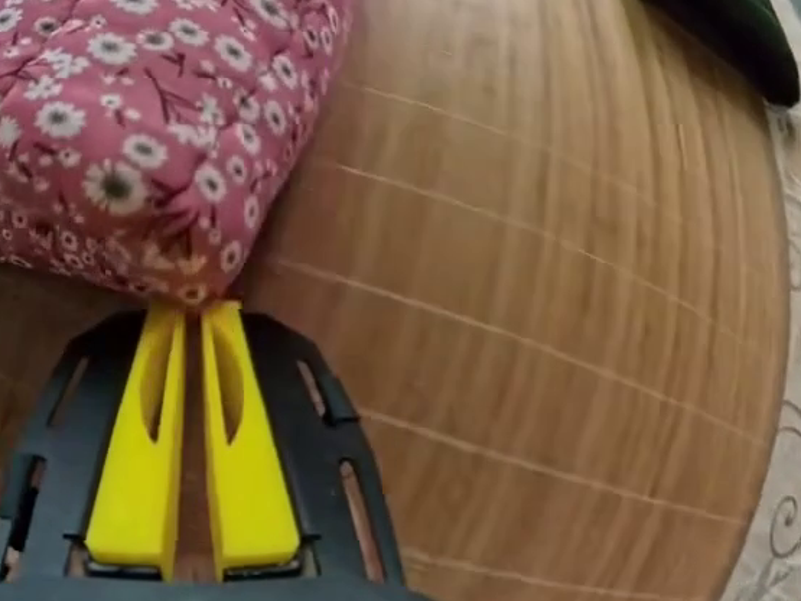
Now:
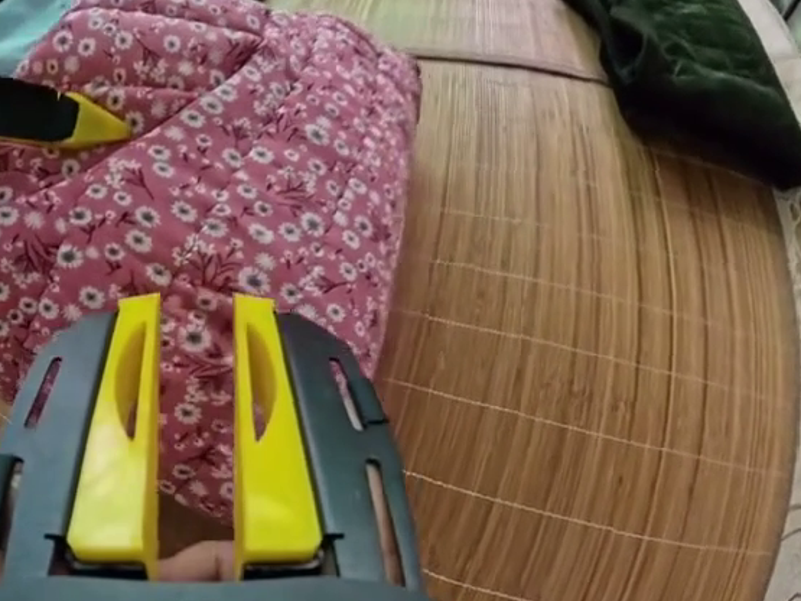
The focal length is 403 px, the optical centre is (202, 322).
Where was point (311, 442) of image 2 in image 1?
moved
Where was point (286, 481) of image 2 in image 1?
moved
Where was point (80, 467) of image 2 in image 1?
moved
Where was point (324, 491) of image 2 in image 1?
moved
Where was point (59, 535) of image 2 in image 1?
on the gripper
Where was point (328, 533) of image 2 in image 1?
on the gripper
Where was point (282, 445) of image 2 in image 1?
moved
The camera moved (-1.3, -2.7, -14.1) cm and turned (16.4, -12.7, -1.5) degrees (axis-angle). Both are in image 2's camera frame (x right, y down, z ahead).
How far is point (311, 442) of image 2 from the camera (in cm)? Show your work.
Same point in image 1: it moved, so can't triangulate
Estimated depth: about 7.7 cm
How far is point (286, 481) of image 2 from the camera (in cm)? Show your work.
Same point in image 1: it moved, so can't triangulate
Estimated depth: about 7.0 cm
